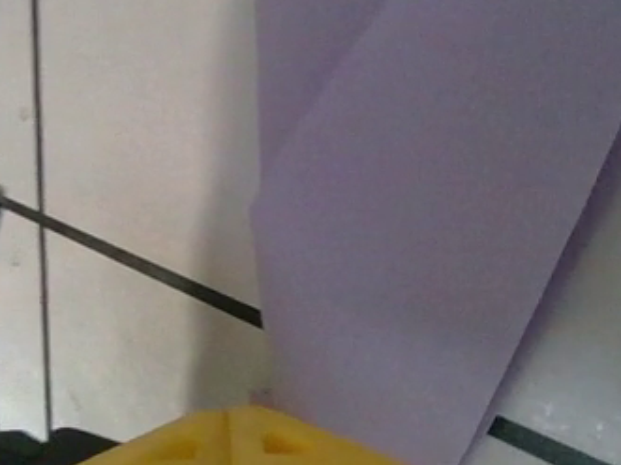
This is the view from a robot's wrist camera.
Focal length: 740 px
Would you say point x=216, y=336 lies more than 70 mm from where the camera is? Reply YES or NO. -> YES.
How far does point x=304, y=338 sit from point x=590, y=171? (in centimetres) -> About 6.3 cm.
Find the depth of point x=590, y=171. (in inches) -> About 4.0 in.
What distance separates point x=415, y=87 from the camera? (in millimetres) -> About 117 mm.
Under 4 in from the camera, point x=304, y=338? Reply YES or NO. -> NO.
